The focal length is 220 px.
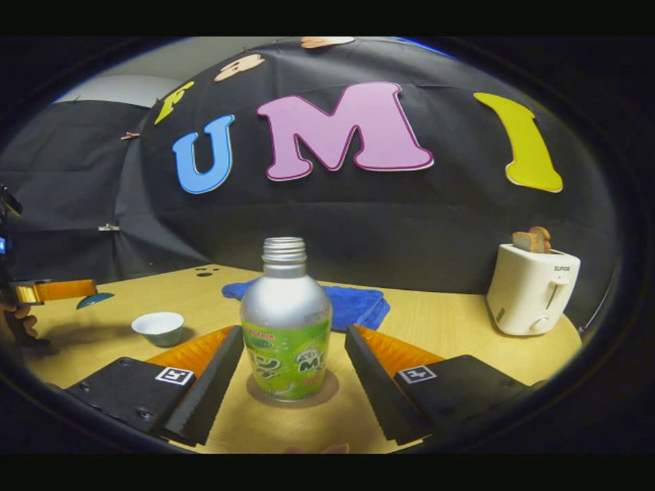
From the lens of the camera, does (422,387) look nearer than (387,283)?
Yes

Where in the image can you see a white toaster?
(531,290)

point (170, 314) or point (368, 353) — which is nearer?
point (368, 353)

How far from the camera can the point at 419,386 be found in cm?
6.8

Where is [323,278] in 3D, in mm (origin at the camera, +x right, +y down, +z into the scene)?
(-8, 94, 538)

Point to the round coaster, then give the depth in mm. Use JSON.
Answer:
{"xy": [293, 404], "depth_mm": 153}

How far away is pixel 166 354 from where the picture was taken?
8.3 cm

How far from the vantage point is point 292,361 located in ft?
0.439

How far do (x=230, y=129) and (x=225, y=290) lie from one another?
1.514 ft

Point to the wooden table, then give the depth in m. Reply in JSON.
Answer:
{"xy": [442, 334], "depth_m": 0.278}

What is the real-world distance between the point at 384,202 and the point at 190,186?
52.8 centimetres

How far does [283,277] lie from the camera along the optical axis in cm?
14.0

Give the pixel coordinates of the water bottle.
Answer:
(286, 320)

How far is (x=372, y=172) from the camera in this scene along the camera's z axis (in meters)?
0.406

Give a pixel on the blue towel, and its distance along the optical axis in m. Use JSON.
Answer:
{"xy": [346, 303], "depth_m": 0.373}

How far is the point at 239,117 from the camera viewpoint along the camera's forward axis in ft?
1.431

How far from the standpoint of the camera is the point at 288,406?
14.9 cm

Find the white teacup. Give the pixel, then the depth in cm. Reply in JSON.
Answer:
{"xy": [159, 327], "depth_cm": 22.1}

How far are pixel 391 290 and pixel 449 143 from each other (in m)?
0.383

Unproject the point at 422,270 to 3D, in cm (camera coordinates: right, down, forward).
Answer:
(21.1, 5.9, 44.5)

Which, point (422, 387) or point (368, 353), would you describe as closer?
point (422, 387)

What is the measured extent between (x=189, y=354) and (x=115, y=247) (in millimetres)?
796

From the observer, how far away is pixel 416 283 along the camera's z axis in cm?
46.2
